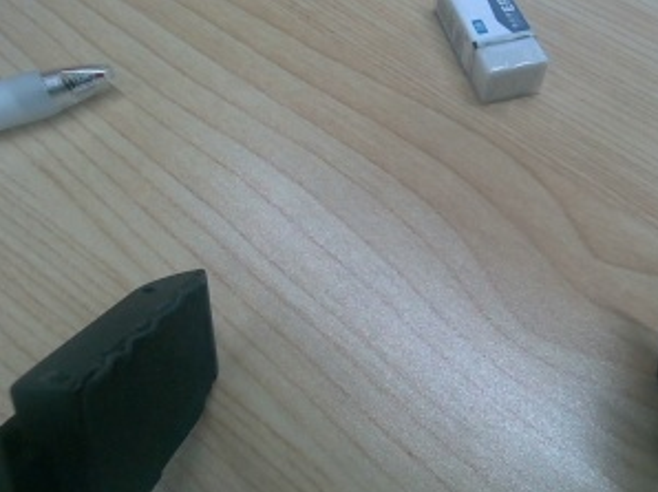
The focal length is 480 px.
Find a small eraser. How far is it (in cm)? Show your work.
Position in the image: (495, 40)
Endpoints: (459, 59), (529, 24)
Apparent span = √((529 − 459)² + (59 − 24)²) = 78 px
Physical span ≈ 2.0 cm
Depth = focal length × physical span ÷ apparent span = 480 × 2.0 ÷ 78 = 12.3 cm
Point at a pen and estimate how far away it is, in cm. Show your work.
Position in the image: (3, 102)
Endpoints: (8, 79), (23, 125)
Apparent span = √((23 − 8)² + (125 − 79)²) = 48 px
Physical span ≈ 1.2 cm
Depth = focal length × physical span ÷ apparent span = 480 × 1.2 ÷ 48 = 12.0 cm
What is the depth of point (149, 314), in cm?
6.9
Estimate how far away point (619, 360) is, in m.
0.099
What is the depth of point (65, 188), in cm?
11.9
